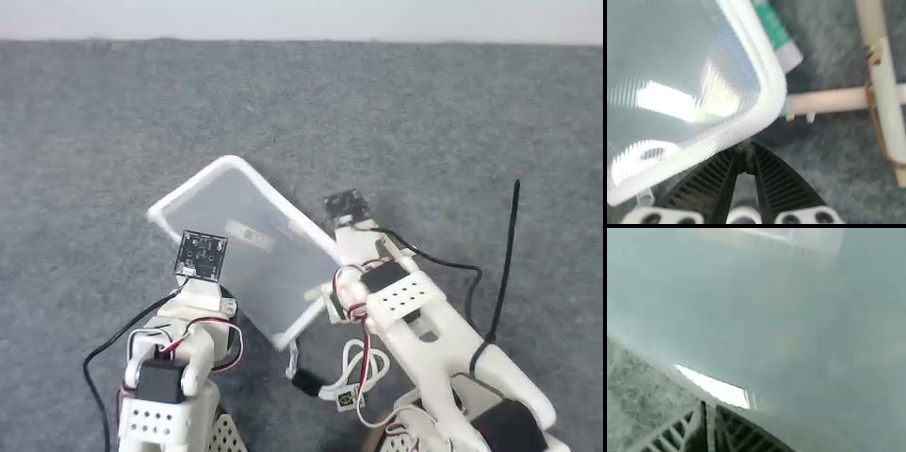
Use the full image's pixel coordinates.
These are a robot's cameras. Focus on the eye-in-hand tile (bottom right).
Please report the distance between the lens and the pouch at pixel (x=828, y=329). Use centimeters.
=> 15.2 centimeters.
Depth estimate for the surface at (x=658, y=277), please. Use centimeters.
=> It's about 17.4 centimeters away.
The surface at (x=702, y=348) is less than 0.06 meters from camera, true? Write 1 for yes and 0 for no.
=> 0
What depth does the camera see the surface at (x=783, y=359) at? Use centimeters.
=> The depth is 15.2 centimeters.
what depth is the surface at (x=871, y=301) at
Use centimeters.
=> That's 16.2 centimeters.
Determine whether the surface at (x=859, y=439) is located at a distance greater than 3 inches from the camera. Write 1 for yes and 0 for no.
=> 1
